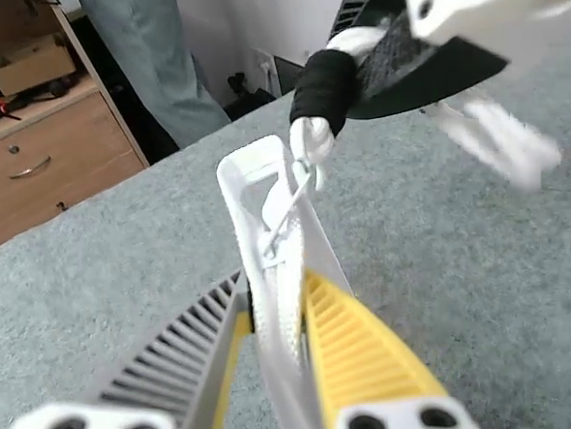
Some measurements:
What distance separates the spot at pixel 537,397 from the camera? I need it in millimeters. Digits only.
284
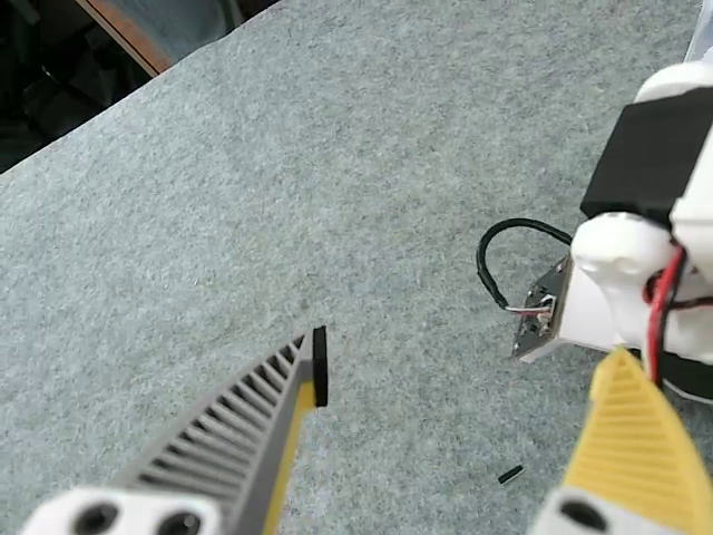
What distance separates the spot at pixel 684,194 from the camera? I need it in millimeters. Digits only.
104
